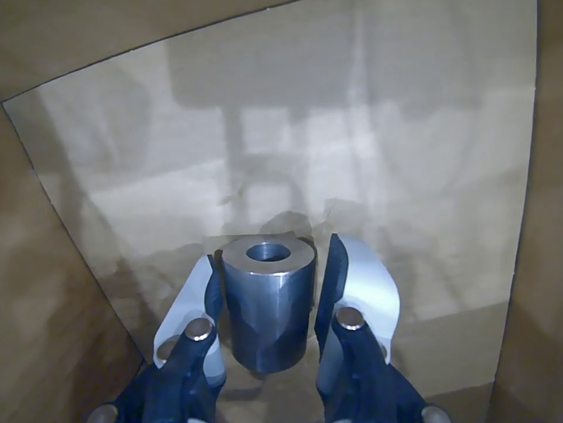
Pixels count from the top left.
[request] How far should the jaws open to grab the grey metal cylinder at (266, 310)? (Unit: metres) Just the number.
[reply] 0.035
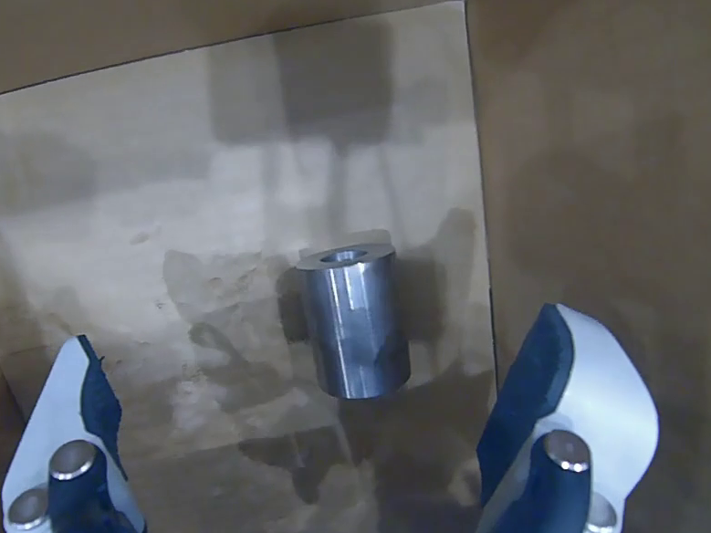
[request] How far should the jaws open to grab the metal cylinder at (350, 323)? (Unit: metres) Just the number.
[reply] 0.034
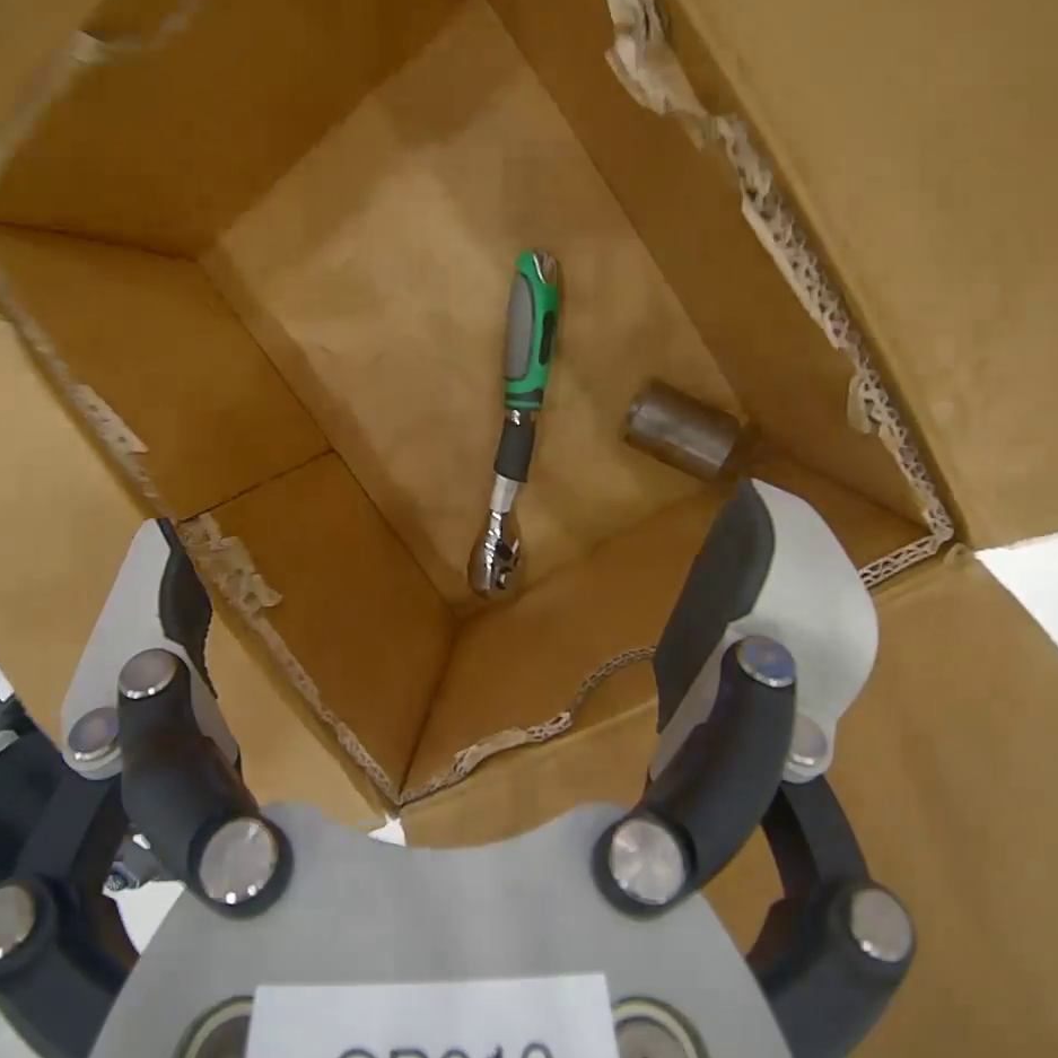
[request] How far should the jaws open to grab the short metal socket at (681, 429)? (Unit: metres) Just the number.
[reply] 0.037
